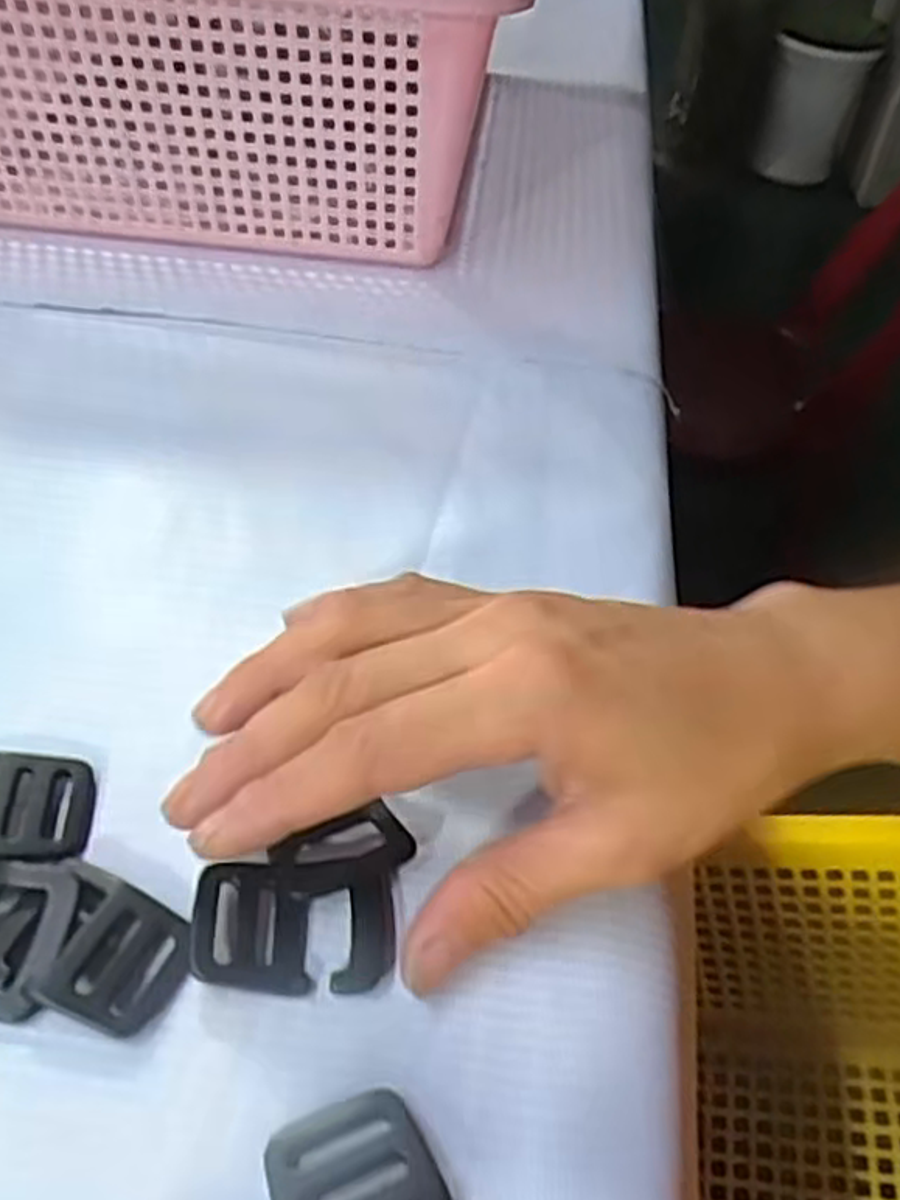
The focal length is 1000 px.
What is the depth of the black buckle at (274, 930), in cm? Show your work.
Edges: (191, 924), (395, 937)
True span ≈ 4.6 cm
Apparent span = √((395 - 191)² + (937 - 924)²) = 204 px
Distance from the camera = focal length × true span / apparent span = 1000 × 4.6 / 204 = 22.5 cm
